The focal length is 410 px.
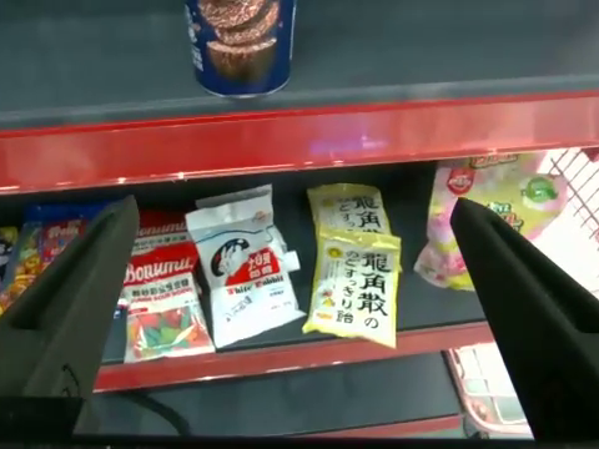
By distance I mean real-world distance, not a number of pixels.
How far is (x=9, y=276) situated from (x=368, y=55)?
60.4 centimetres

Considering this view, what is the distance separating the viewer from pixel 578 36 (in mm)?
338

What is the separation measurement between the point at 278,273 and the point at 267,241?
0.06 m

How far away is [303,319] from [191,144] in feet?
1.35

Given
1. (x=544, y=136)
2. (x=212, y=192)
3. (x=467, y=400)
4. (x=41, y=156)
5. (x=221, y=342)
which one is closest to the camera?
(x=41, y=156)

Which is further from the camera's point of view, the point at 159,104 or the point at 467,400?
the point at 467,400

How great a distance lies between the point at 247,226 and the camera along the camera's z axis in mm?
657

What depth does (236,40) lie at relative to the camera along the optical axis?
230 millimetres

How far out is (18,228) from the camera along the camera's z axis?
0.68 m

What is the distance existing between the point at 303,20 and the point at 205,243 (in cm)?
39.1

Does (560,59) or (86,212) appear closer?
(560,59)

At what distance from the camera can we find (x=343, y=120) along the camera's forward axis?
26.9 centimetres

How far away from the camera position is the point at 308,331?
60.0cm

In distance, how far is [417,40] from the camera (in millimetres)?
319

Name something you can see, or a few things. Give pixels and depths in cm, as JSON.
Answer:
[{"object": "blue can", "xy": [238, 45], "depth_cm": 23.3}]

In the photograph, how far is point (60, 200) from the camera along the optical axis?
0.67 metres

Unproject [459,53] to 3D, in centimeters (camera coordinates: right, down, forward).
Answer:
(11.5, -12.4, 31.0)

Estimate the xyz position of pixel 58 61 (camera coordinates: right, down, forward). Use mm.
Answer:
(-175, -119, 285)
